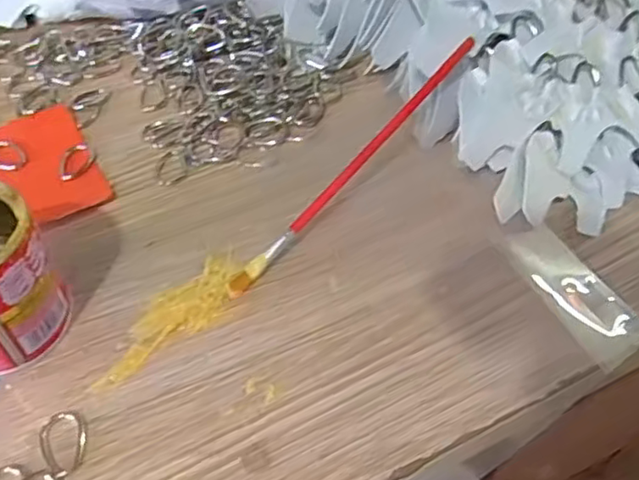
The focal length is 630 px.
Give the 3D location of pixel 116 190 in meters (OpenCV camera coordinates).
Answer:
(-0.120, -0.029, 0.372)

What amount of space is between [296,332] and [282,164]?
11.8cm

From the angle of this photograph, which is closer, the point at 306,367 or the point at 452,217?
the point at 306,367

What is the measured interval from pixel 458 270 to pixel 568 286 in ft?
0.189

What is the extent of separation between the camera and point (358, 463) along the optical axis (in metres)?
0.272

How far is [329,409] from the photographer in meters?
0.288

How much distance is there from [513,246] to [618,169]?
9.3cm

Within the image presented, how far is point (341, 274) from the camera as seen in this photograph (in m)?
0.335

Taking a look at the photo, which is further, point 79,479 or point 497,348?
point 497,348

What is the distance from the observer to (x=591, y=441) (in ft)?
2.996

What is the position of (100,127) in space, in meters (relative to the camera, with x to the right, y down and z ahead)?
(-0.141, -0.073, 0.406)

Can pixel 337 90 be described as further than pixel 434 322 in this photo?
Yes

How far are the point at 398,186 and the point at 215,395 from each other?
0.160 meters

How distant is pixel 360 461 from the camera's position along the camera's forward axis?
0.272 meters

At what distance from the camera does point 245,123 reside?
402 millimetres

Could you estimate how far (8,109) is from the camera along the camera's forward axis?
417mm

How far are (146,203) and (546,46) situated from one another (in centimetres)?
24.6

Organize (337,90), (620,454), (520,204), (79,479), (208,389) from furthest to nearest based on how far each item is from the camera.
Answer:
(620,454) → (337,90) → (520,204) → (208,389) → (79,479)

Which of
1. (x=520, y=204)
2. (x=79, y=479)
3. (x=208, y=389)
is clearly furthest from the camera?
(x=520, y=204)

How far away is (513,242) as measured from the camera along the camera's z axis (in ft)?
1.100

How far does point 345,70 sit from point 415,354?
0.221 meters

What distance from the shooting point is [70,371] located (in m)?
0.298

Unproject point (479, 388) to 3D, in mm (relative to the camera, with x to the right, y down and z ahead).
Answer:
(74, 69, 293)
